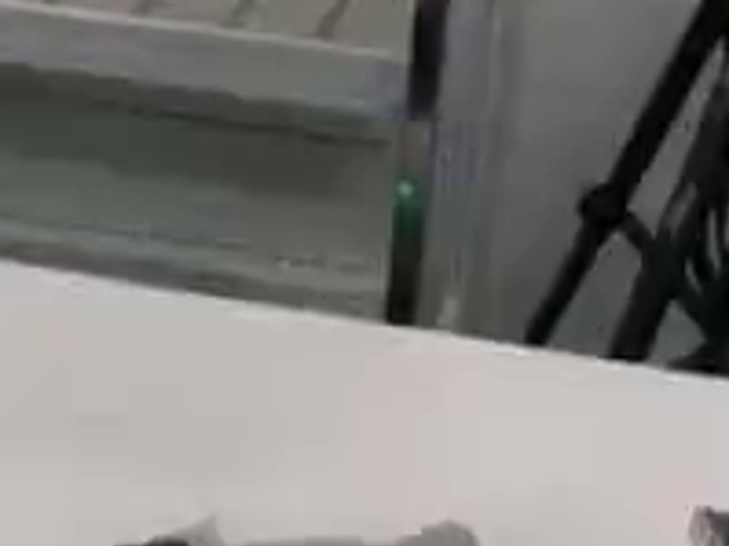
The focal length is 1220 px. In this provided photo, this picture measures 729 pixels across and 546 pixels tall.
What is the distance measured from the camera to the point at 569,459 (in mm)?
312

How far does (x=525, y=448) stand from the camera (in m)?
0.314

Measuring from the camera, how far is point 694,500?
301mm

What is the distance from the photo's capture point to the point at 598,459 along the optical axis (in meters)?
0.313

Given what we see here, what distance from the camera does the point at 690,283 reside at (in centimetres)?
87.9

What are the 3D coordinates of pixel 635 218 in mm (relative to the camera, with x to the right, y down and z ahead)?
(252, -50, 1111)

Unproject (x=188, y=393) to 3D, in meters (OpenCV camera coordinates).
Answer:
(-0.046, 0.032, 0.326)

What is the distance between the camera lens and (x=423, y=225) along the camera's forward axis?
2.173 feet

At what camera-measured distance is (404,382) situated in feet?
1.103

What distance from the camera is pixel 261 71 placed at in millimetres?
727

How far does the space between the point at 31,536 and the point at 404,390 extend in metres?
0.106

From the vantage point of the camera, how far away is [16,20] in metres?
0.744

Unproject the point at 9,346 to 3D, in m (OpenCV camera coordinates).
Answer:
(-0.097, 0.020, 0.340)

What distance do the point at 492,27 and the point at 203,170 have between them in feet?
0.984
